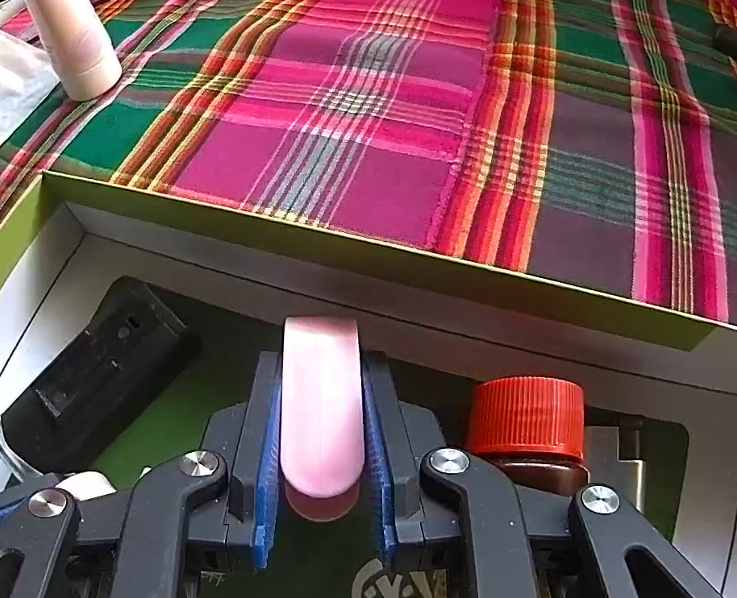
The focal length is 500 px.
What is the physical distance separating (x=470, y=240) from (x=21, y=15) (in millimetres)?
408

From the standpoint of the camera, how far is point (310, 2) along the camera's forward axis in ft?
0.77

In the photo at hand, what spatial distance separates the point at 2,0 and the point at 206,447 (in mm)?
508

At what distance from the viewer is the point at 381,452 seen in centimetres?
8.7

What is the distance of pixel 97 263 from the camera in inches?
6.17

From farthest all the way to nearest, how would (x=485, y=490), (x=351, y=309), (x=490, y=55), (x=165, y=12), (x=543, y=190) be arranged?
(x=165, y=12) → (x=490, y=55) → (x=543, y=190) → (x=351, y=309) → (x=485, y=490)

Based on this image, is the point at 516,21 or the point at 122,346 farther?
the point at 516,21

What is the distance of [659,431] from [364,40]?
0.20 metres

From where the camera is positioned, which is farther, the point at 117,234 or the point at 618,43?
the point at 618,43

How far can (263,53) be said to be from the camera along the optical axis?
20.8cm

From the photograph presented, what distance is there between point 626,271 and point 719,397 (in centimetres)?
5.2

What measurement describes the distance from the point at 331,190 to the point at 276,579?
0.406 ft

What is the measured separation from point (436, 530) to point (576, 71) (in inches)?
7.98

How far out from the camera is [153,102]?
0.20 metres

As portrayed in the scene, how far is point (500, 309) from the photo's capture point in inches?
4.67

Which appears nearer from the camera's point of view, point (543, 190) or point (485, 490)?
point (485, 490)

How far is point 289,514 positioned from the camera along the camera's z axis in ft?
0.39

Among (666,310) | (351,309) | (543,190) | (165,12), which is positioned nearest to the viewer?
(666,310)

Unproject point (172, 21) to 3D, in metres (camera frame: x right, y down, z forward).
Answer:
(-0.111, -0.159, 0.238)

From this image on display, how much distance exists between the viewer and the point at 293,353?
0.380 ft

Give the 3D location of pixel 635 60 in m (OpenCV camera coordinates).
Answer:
(0.136, -0.111, 0.199)

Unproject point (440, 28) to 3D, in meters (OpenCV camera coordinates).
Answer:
(0.038, -0.130, 0.214)

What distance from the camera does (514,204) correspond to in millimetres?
162
